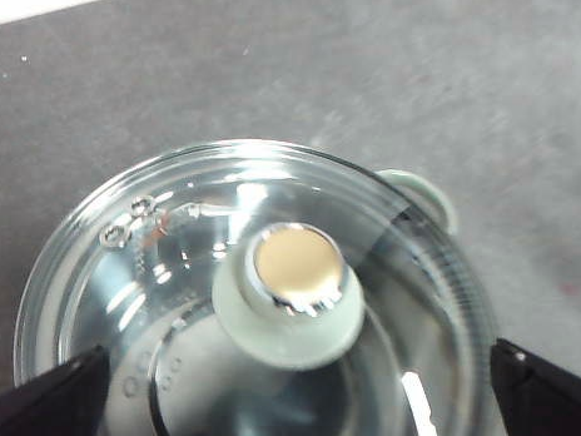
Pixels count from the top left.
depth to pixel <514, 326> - 47 cm
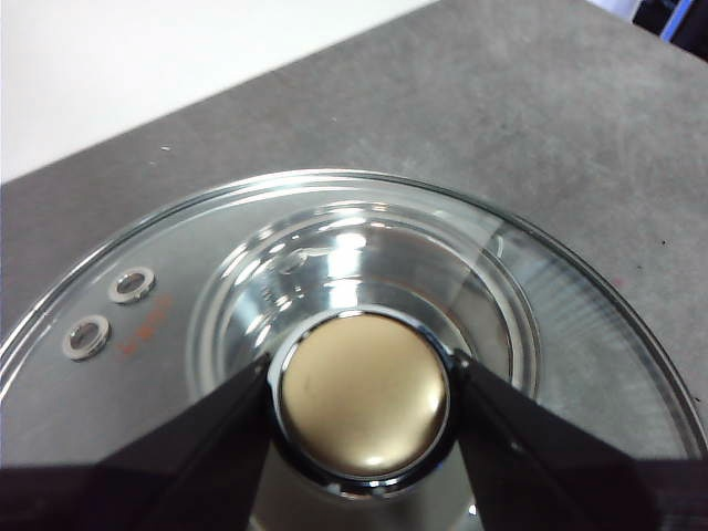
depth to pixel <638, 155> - 66 cm
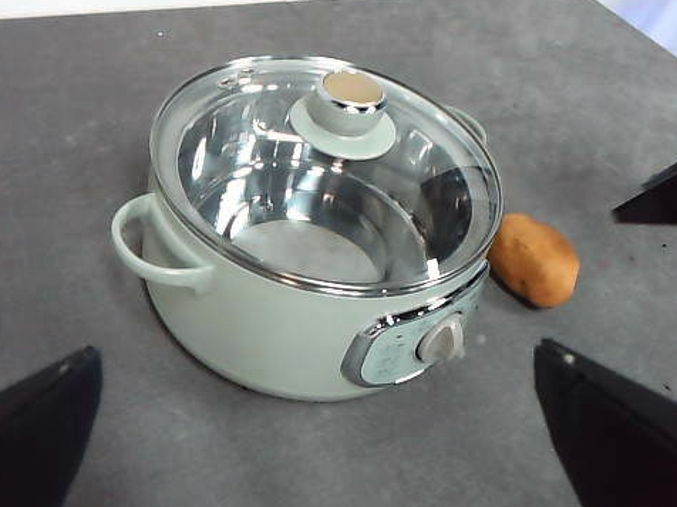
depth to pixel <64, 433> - 11 cm
